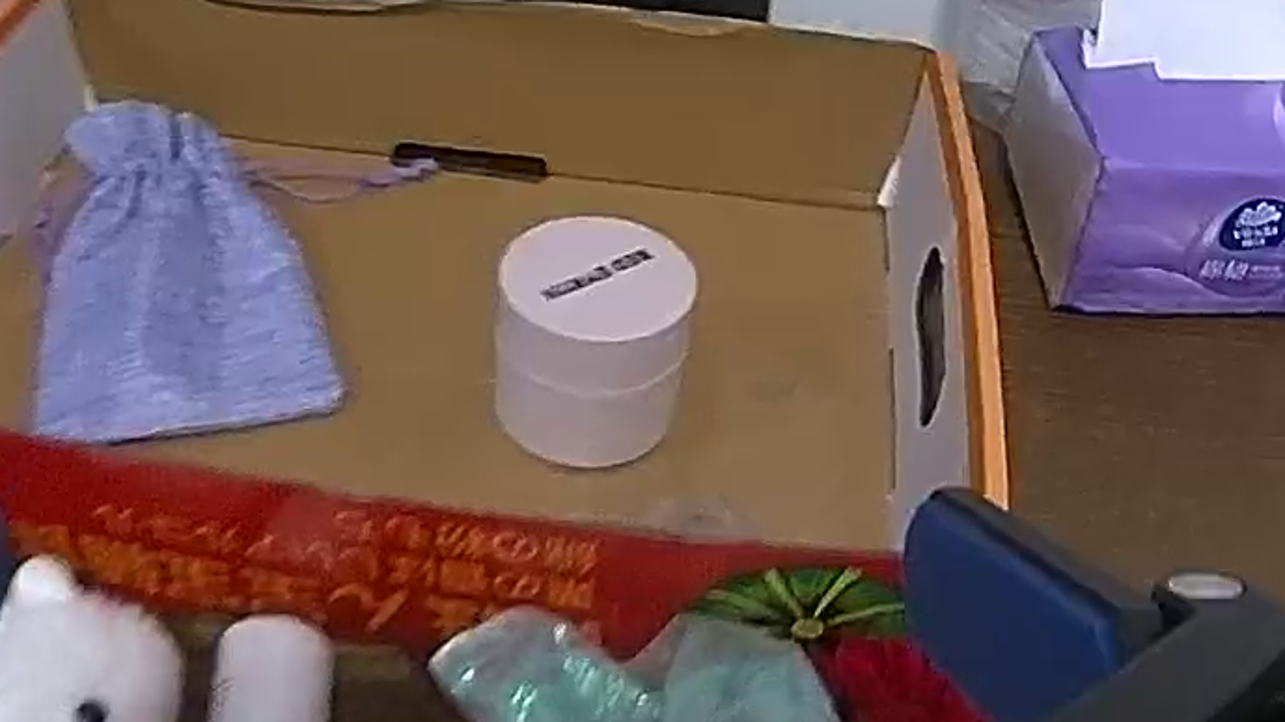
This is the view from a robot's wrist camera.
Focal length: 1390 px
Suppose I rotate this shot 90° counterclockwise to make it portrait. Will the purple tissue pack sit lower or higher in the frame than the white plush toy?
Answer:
higher
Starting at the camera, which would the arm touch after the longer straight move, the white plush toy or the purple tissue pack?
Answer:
the purple tissue pack
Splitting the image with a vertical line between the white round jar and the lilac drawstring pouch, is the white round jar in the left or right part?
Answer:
right
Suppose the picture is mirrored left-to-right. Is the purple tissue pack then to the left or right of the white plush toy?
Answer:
left
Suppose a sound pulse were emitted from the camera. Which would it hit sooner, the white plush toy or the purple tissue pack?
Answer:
the white plush toy
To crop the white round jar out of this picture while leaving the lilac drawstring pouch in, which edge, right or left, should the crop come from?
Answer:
right
